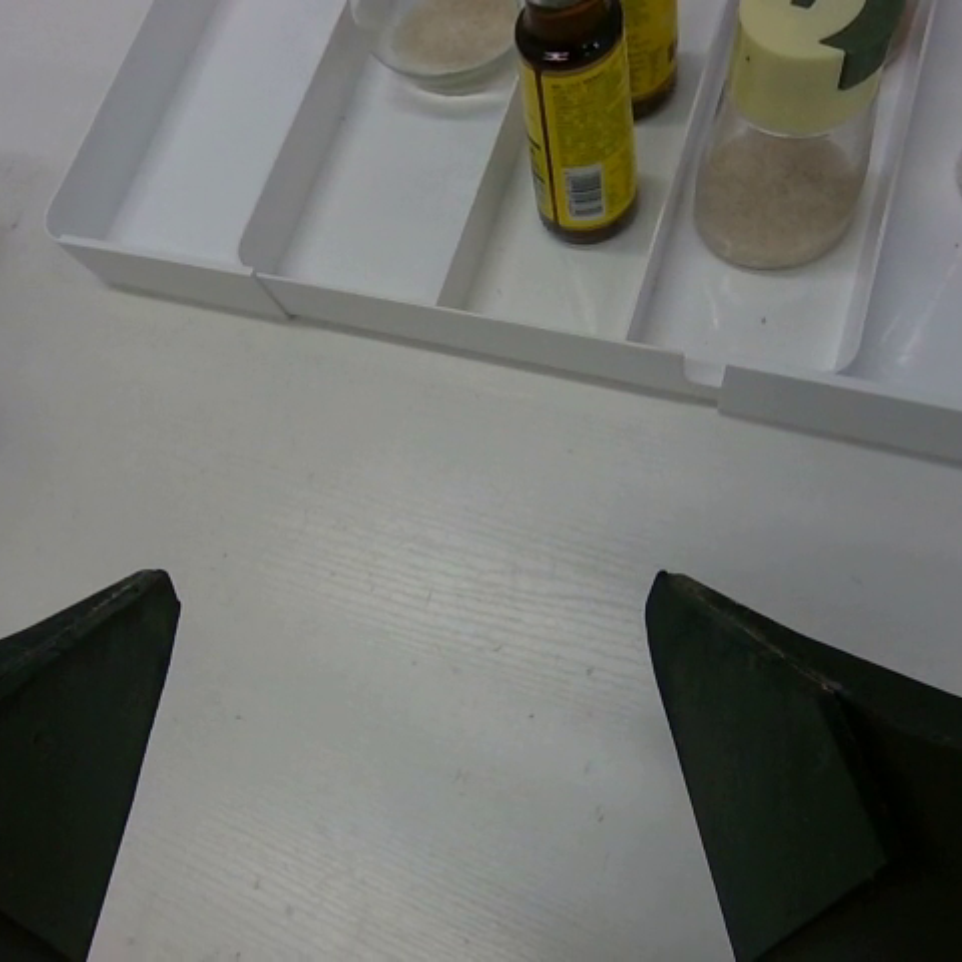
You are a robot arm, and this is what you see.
I need to move sideways to line up with the white tray @ 175,143, and the move is 5 inches left.
The distance separating the yellow-capped jar @ 792,143 from the fingertips is 9 inches.
The white tray @ 175,143 appears at a camera distance of 18 inches.
